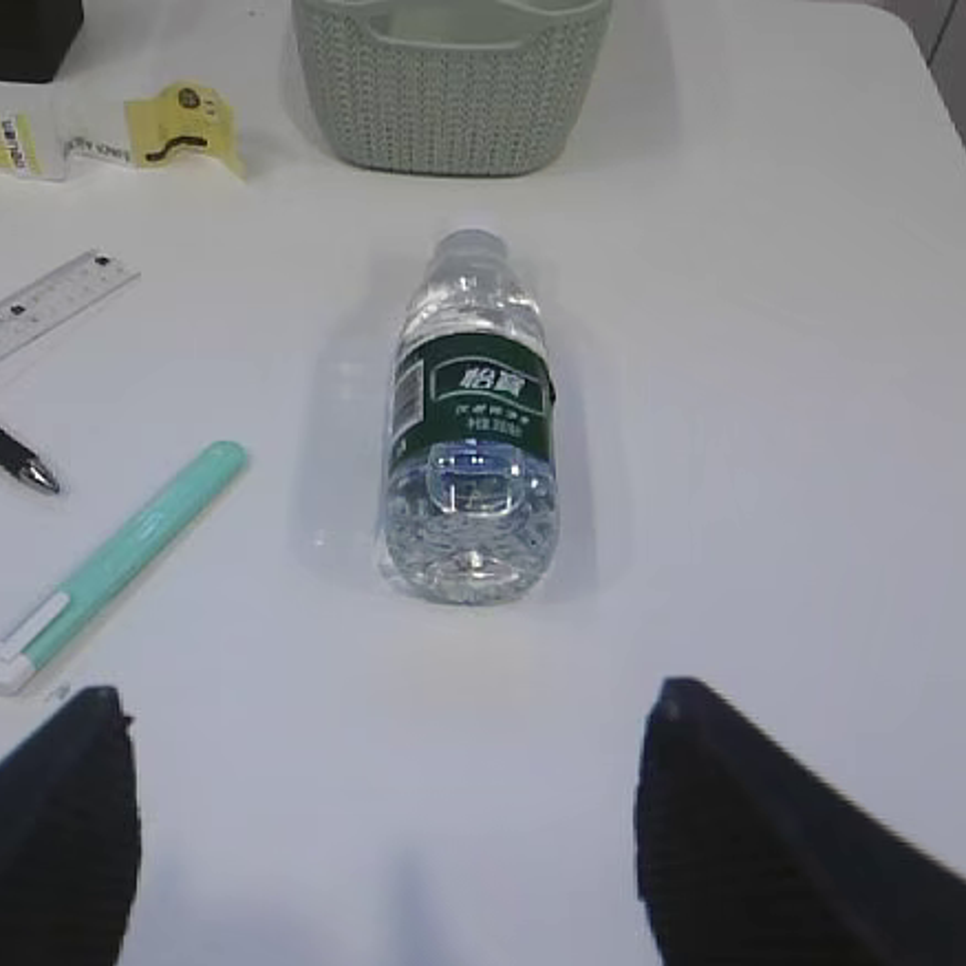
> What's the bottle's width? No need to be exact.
approx. 6cm
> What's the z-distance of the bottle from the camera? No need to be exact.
approx. 37cm
